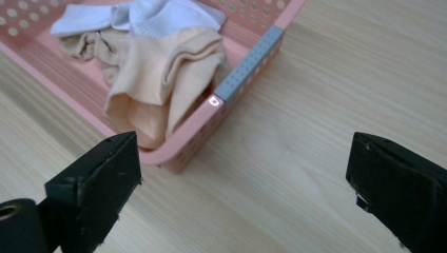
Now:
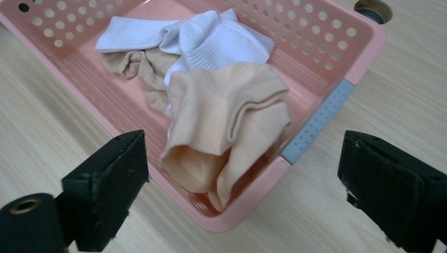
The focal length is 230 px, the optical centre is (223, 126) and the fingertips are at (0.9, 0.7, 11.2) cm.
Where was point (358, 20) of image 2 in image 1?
out of view
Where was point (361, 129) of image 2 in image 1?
[312, 85]
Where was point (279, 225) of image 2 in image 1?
[236, 177]
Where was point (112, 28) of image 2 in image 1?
[67, 15]
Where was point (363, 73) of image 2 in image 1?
[291, 18]
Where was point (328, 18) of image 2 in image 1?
out of view
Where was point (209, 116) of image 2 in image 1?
[151, 72]
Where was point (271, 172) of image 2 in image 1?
[205, 109]
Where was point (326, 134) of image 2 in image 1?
[276, 91]
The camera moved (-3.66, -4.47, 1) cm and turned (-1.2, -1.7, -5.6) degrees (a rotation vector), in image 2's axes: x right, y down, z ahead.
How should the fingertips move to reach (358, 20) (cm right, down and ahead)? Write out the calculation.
In image 1: out of view, so can't triangulate
Estimated depth ≈ 19.3 cm
Right of the camera ≈ 11.5 cm
Down from the camera ≈ -9.0 cm
Offset = (right, down, depth) - fingertips = (11.5, -9.0, 19.3) - (0.9, 0.7, 11.2) = (10.6, -9.7, 8.1) cm
If I closed now, would that point be between the fingertips? no
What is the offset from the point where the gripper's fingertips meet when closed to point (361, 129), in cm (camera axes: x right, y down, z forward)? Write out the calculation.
In image 1: (312, 85)
Lens distortion: small
Without the rotation = (312, 85) rotated by (1.2, 1.7, 5.6) degrees = (324, 89)
Disparity in y = 89 - 129 = -40 px
Pixels from centre = 89 - 126 = -37 px
Depth = (focal length · move down - pixels from centre · move ahead) / disparity = (230 · (-4.47) - (-37) · 1) / (-40) = (-1028.1 - (-37)) / (-40) = -991.1 / (-40) = 24.8 cm
Right of the camera = (x - centre x) · depth / focal length = (361 - 223) · 24.8 / 230 = 14.9 cm
Down from the camera = (y - centre y) · depth / focal length = (129 - 126) · 24.8 / 230 = 0.3 cm
Offset = (right, down, depth) - fingertips = (14.9, 0.3, 24.8) - (0.9, 0.7, 11.2) = (14.0, -0.4, 13.6) cm
If I closed now, would that point be between the fingertips? no
